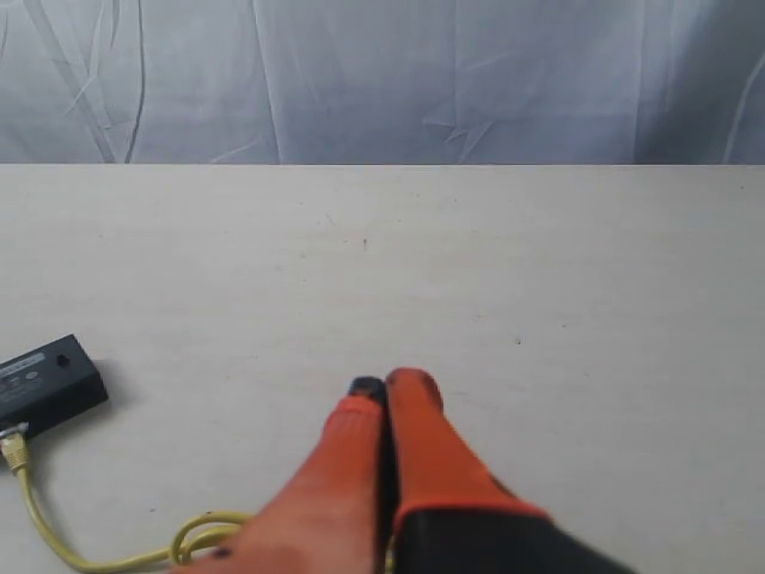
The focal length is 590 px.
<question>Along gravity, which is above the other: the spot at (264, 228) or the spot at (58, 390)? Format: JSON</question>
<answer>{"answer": "spot at (58, 390)"}</answer>
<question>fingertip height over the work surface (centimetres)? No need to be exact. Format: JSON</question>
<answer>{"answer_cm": 18}</answer>
